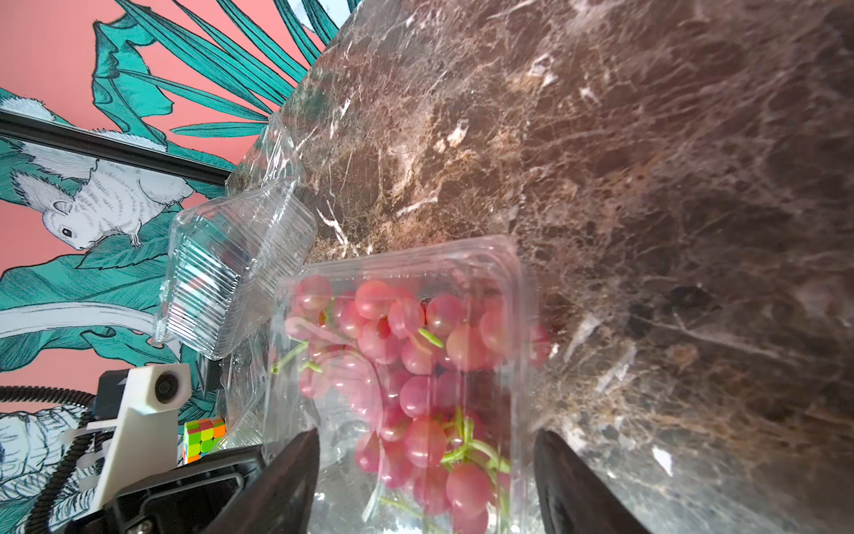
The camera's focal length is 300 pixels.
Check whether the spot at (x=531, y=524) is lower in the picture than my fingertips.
yes
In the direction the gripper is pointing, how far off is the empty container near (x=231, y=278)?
about 153 mm
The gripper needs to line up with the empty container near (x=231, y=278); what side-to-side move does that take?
left: 158 mm
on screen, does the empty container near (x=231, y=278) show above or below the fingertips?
above
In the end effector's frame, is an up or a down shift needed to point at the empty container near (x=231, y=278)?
down
